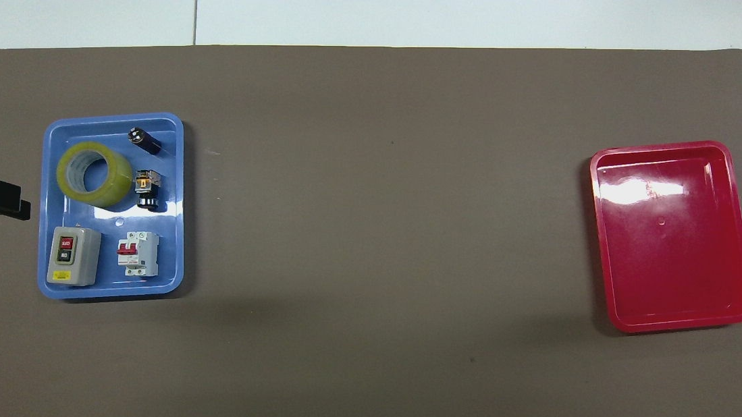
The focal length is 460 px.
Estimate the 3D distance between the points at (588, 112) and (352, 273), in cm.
54.3
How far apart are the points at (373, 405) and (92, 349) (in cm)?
51.9
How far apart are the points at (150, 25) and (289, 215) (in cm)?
47.2
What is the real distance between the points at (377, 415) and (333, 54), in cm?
68.0
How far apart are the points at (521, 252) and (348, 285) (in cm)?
32.5
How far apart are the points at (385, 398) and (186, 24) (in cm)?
81.1
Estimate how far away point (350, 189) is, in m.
0.870
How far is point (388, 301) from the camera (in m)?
0.848
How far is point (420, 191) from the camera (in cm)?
87.0
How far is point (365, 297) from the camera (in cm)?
84.7
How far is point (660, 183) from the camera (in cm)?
86.6
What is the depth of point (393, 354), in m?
0.840
